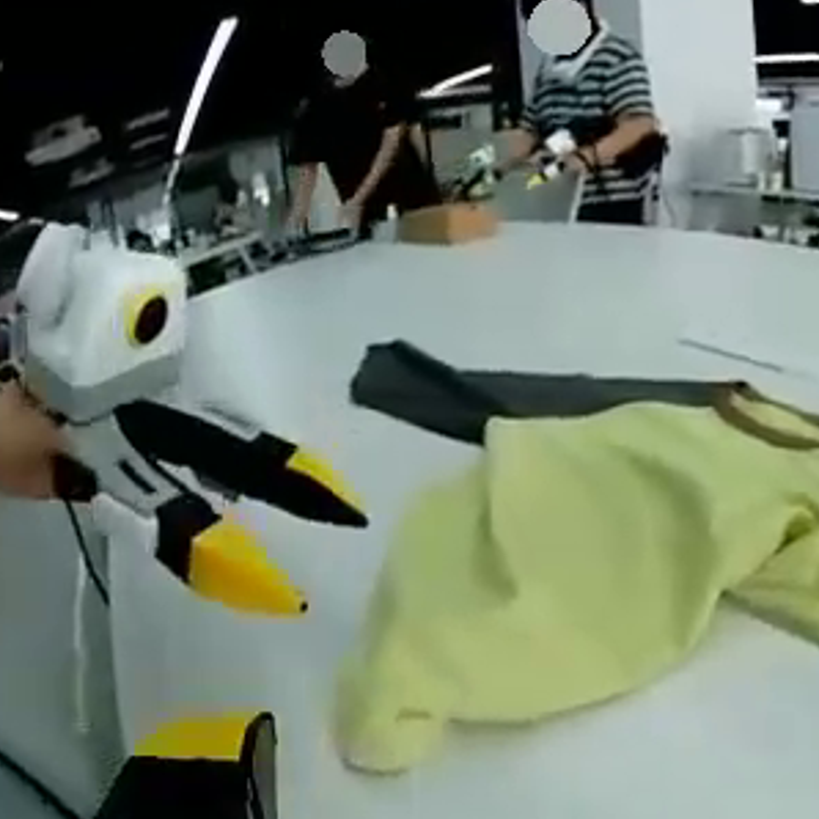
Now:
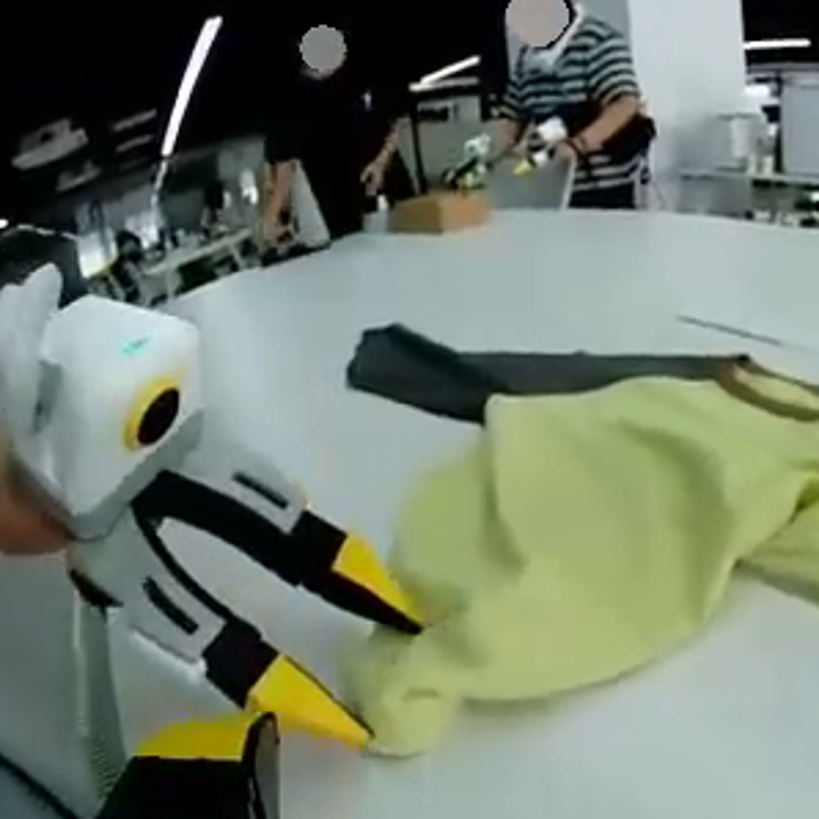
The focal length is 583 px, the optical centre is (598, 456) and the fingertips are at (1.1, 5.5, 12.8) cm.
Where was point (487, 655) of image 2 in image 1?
[476, 677]
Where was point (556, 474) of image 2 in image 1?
[551, 496]
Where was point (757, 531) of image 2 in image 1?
[742, 564]
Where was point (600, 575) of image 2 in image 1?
[589, 601]
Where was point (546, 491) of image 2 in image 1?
[541, 514]
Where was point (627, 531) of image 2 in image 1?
[618, 557]
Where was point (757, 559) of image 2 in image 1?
[742, 591]
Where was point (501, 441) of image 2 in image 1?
[499, 462]
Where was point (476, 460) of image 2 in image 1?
[473, 481]
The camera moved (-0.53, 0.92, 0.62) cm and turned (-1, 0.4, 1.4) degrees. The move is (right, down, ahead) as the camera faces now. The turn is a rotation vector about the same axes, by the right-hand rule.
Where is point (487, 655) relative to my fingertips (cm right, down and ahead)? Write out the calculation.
Same point in image 1: (476, 677)
Lens distortion: too large to triangulate
Depth by eye ~ 20.5 cm
Right of the camera ~ -4.1 cm
Down from the camera ~ 7.4 cm
From the fingertips = (right, down, depth) - fingertips = (-4.1, 7.4, 20.5) - (1.1, 5.5, 12.8) = (-5.2, 1.9, 7.7) cm
Between the fingers? no
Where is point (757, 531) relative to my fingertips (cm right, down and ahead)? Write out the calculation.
Same point in image 1: (742, 564)
Lens distortion: small
Corrected for the turn = (742, 564) rotated by (1, -0.4, -1.4) degrees = (740, 550)
Disparity in y = 550 - 531 = 19 px
Pixels from centre = 550 - 456 = 94 px
Depth = (focal length * move down - pixels from centre * move ahead) / disparity = (583 * 0.92 - 94 * 0.62) / 19 = (536.36 - 58.28) / 19 = 478.08 / 19 = 25.2 cm
Right of the camera ~ 7.1 cm
Down from the camera ~ 3.4 cm
From the fingertips = (right, down, depth) - fingertips = (7.1, 3.4, 25.2) - (1.1, 5.5, 12.8) = (6.0, -2.1, 12.4) cm
Between the fingers? no
